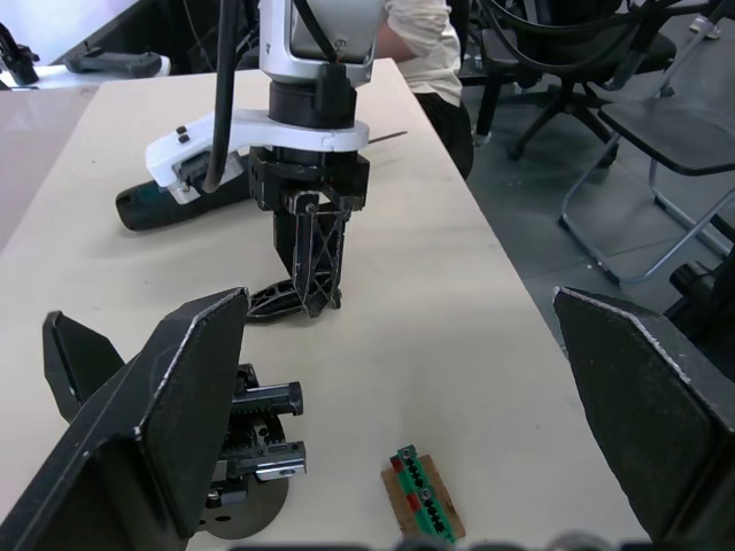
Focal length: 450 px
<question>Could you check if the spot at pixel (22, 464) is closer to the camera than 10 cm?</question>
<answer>No.</answer>
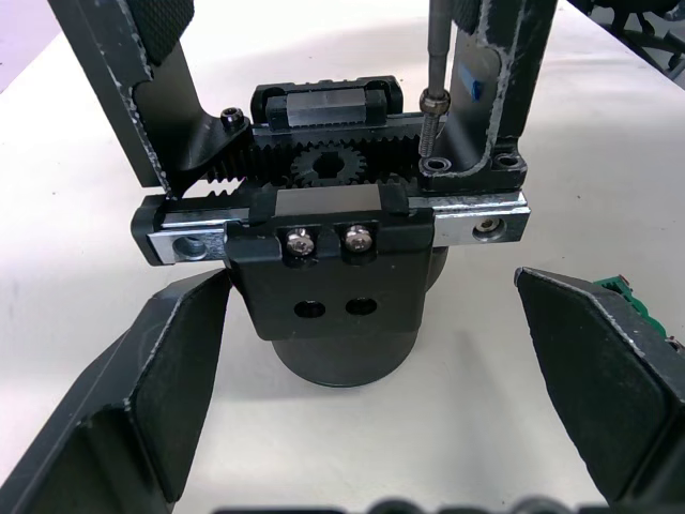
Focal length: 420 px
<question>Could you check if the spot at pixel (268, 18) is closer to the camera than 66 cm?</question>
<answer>Yes.</answer>
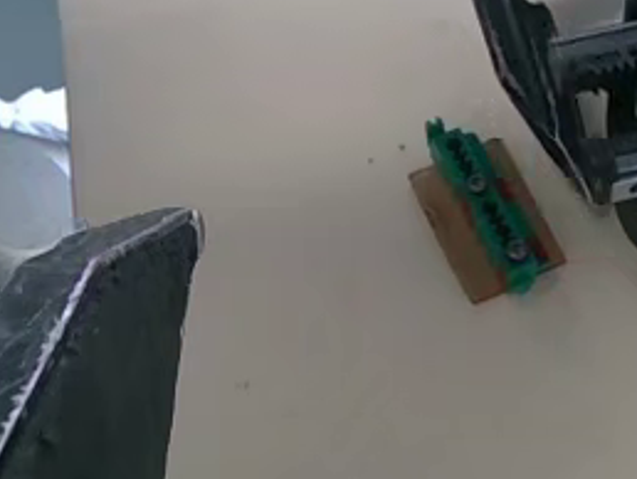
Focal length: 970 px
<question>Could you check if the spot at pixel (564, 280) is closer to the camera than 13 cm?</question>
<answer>No.</answer>
